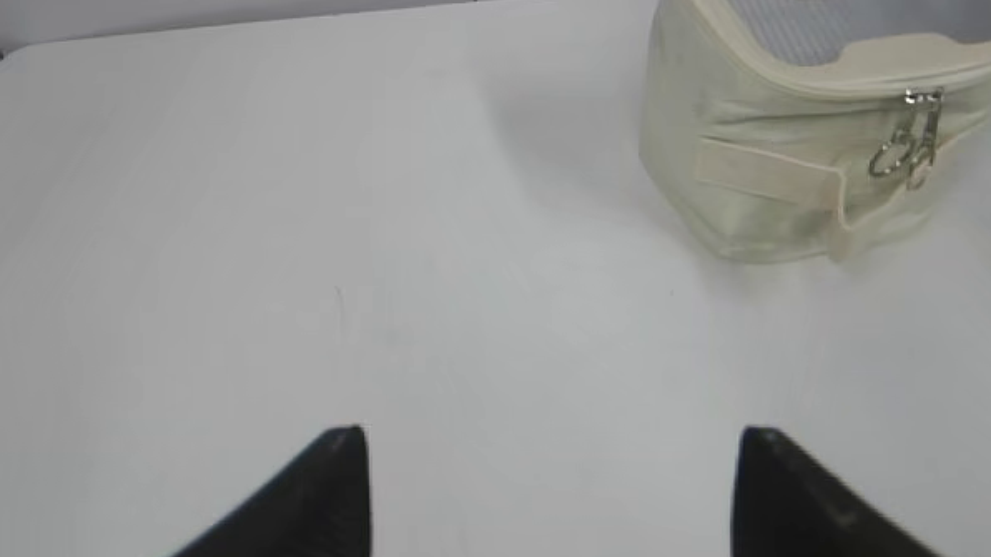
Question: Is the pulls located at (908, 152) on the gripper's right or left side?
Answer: Right.

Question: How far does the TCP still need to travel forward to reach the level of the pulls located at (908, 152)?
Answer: Roughly 30.0 cm.

